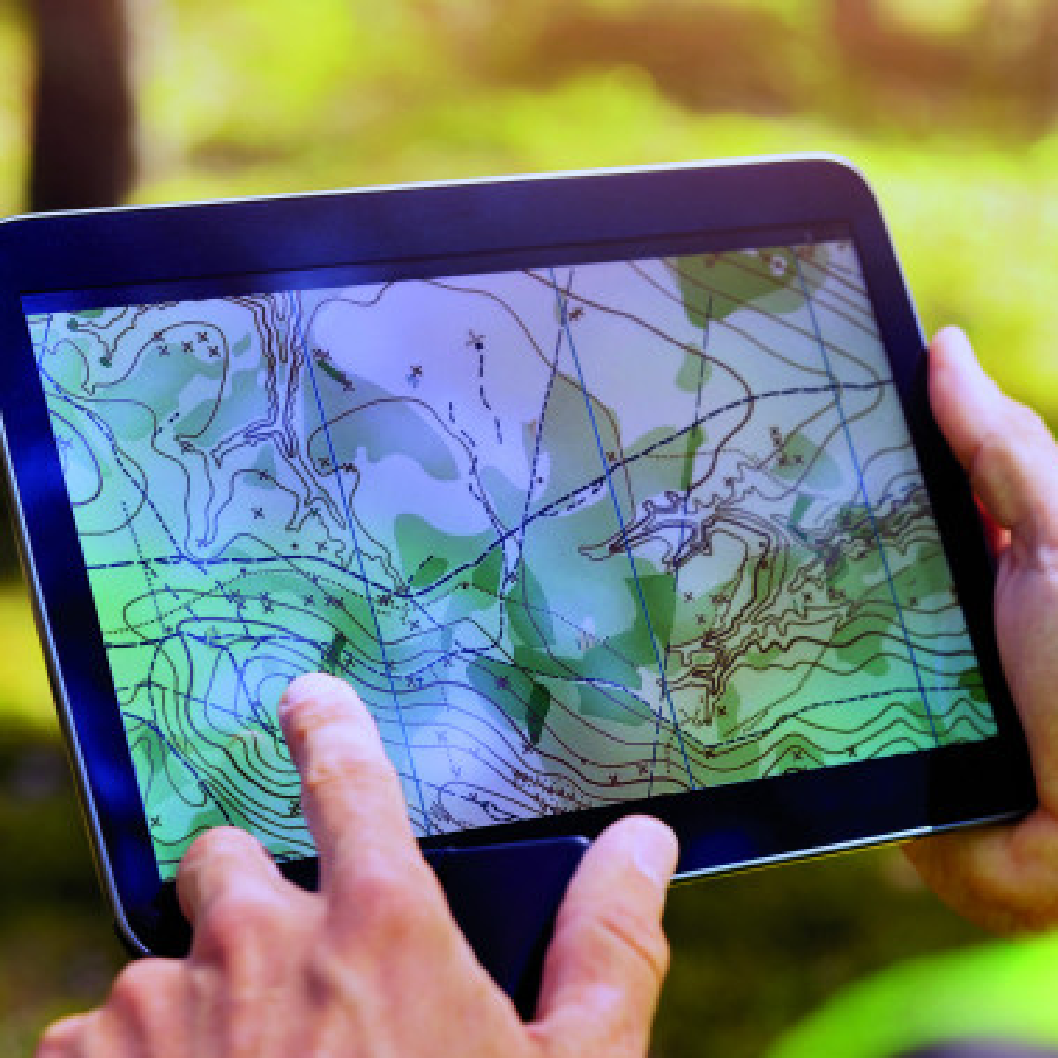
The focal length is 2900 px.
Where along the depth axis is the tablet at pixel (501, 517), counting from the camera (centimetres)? 77.8
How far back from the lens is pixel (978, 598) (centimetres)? 82.2
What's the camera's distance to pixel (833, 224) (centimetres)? 83.5
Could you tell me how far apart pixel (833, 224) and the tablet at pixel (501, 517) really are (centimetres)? 13.7
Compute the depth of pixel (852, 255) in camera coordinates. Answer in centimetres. 83.5
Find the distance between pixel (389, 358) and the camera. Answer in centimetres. 77.9
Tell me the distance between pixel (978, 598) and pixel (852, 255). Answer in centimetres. 10.6
